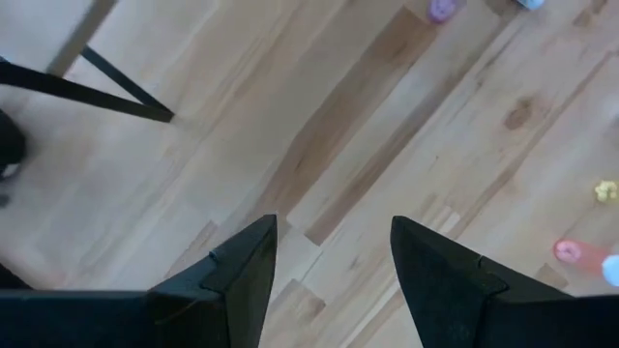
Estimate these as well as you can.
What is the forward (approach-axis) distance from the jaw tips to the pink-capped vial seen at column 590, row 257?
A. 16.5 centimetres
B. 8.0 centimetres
A

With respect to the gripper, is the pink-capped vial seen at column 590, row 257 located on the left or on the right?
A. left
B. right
B

